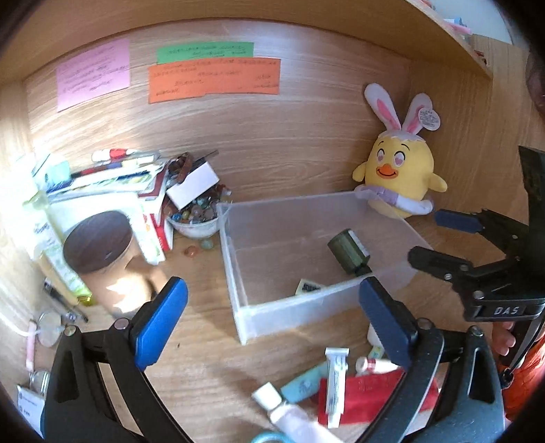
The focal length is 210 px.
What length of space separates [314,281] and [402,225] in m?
0.156

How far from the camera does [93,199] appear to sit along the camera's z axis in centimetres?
17.2

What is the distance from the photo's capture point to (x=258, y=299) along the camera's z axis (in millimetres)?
252

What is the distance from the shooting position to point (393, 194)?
1.081ft

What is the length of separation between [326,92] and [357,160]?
0.582ft

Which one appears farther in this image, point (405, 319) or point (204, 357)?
point (204, 357)

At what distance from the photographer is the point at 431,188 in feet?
1.033

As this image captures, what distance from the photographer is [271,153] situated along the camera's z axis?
0.373 metres

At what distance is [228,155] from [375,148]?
290 mm

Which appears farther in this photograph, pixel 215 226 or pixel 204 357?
pixel 215 226

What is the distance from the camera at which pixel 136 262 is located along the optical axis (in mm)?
173

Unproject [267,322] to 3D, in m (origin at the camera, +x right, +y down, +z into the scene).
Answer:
(-0.004, 0.097, 0.189)

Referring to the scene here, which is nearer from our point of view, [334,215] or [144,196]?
[144,196]

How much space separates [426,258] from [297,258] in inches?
7.90

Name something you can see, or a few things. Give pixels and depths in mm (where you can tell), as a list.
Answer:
- small pale tile [307,288]
- dark green bottle [348,252]: 261 mm
- clear plastic bin [284,200]
- red pouch [364,394]
- yellow chick plush [399,168]: 331 mm
- brown-lidded jar [100,245]: 154 mm

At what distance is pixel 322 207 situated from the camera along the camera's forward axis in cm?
32.6

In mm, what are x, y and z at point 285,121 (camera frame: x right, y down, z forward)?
(22, -174, 345)

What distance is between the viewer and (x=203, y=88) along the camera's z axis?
0.266 meters
